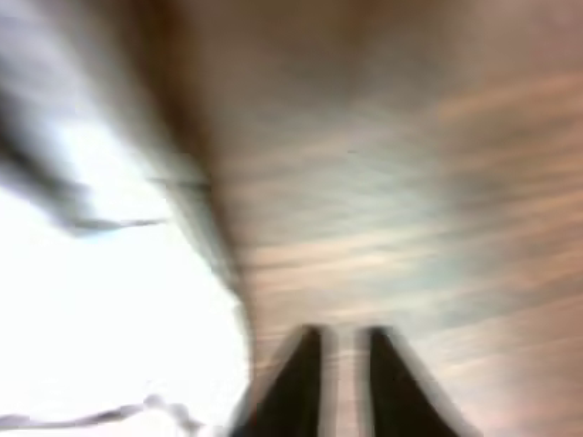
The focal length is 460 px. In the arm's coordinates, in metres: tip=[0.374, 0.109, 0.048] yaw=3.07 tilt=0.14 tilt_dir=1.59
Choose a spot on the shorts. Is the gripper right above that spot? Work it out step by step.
Shorts: pixel (36, 297)
Going straight down, the gripper lands at: (341, 196)
Offset right in the image: about -0.110 m
Offset up in the image: about -0.044 m
Image right, in the arm's axes = (cos(yaw), sin(yaw)) = (cos(3.07), sin(3.07)) = (-0.997, 0.072)
Image up, in the arm's axes = (-sin(yaw), cos(yaw)) = (-0.072, -0.997)
Move = offset right * image right + offset up * image up = -0.110 * (-0.997, 0.072) + (-0.044) * (-0.072, -0.997) = (0.113, 0.036) m
Target = tip + move = (0.374, 0.109) + (0.113, 0.036) = (0.487, 0.145) m
Length of the move = sqrt(0.113^2 + 0.036^2) = 0.119 m
Lined up (within 0.02 m)? 0.119 >= 0.02, so no
